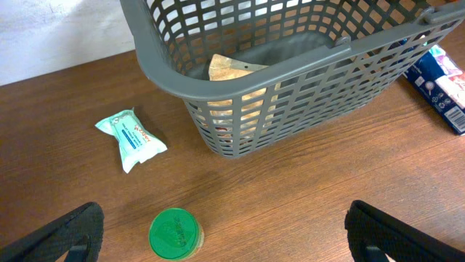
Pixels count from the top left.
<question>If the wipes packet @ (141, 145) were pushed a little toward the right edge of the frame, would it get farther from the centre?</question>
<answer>No</answer>
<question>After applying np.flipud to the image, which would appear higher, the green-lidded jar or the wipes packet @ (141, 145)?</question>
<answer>The green-lidded jar</answer>
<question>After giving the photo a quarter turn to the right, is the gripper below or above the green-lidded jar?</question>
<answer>Below</answer>
